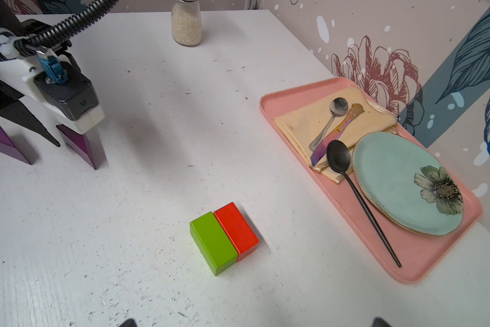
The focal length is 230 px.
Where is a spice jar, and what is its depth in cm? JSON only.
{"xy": [186, 14], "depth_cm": 46.0}
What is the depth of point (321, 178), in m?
0.385
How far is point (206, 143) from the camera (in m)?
0.376
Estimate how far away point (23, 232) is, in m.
0.256
